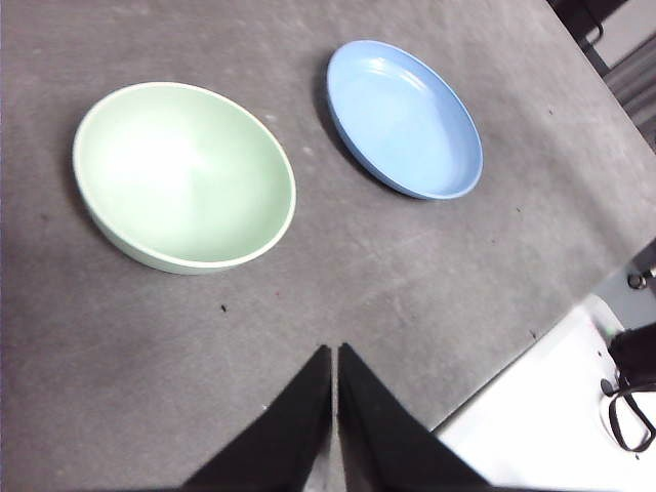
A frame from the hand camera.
Before approaching the empty blue plate at [404, 116], the arm must first move 8cm right and 3cm up.
The empty blue plate at [404, 116] has a depth from the camera of 52cm.
